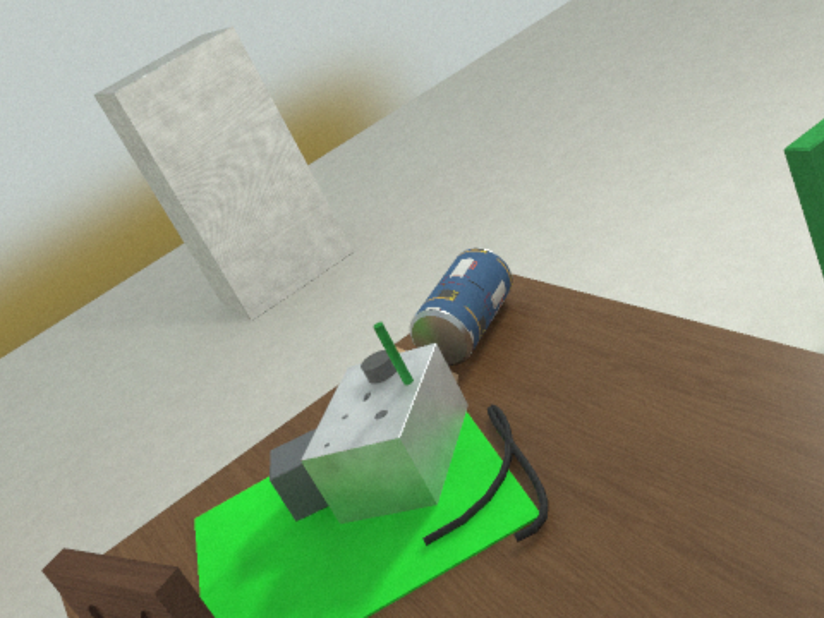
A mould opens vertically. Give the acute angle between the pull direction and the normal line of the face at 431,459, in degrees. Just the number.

90

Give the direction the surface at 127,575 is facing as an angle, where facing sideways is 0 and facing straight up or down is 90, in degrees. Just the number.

90

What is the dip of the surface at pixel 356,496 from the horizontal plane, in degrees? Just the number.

90

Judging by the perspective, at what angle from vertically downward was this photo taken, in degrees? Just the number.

67

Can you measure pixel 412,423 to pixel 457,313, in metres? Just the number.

0.184

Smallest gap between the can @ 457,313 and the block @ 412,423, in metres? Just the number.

0.069

